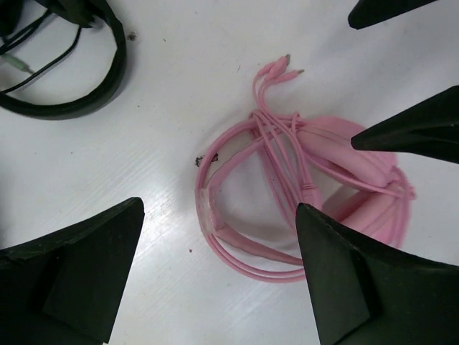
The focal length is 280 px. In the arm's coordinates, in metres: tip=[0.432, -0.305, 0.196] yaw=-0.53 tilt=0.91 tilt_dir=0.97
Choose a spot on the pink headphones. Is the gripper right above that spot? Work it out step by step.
Pink headphones: pixel (376, 211)
Going straight down, the gripper lands at: (212, 194)
Gap right in the picture ≈ 0.148 m
Gap up in the picture ≈ -0.013 m
Picture right, in the arm's axes = (cos(yaw), sin(yaw)) = (cos(-0.53), sin(-0.53)) = (0.863, -0.506)
Picture up, in the arm's axes = (-sin(yaw), cos(yaw)) = (0.506, 0.863)
Move = gap right · picture right + gap up · picture up = 0.148 · (0.863, -0.506) + (-0.013) · (0.506, 0.863) = (0.121, -0.086) m
Target = tip + move = (0.432, -0.305) + (0.121, -0.086) = (0.553, -0.391) m
Length of the move = √(0.121² + (-0.086)²) = 0.148 m
Lined up (within 0.02 m)? 0.148 ≥ 0.02, so no
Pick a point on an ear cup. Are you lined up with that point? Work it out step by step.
Ear cup: pixel (325, 138)
Going straight down, the gripper lands at: (212, 194)
Gap right in the picture ≈ 0.105 m
Gap up in the picture ≈ 0.054 m
Picture right, in the arm's axes = (cos(yaw), sin(yaw)) = (cos(-0.53), sin(-0.53)) = (0.863, -0.506)
Picture up, in the arm's axes = (-sin(yaw), cos(yaw)) = (0.506, 0.863)
Move = gap right · picture right + gap up · picture up = 0.105 · (0.863, -0.506) + 0.054 · (0.506, 0.863) = (0.118, -0.007) m
Target = tip + move = (0.432, -0.305) + (0.118, -0.007) = (0.550, -0.312) m
Length of the move = √(0.118² + (-0.007)²) = 0.118 m
Lined up (within 0.02 m)? 0.118 ≥ 0.02, so no
